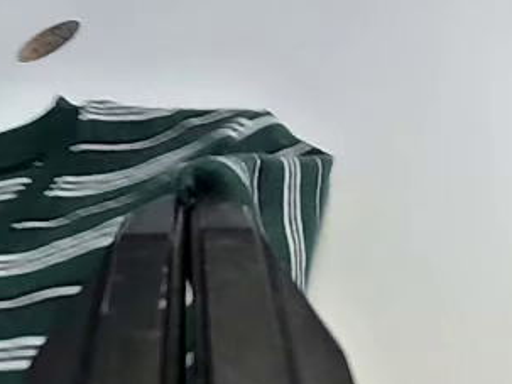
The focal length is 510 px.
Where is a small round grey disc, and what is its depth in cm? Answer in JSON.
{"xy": [51, 39], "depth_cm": 37.2}
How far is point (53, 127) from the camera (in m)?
0.252
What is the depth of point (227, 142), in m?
0.204
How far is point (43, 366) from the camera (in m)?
0.061
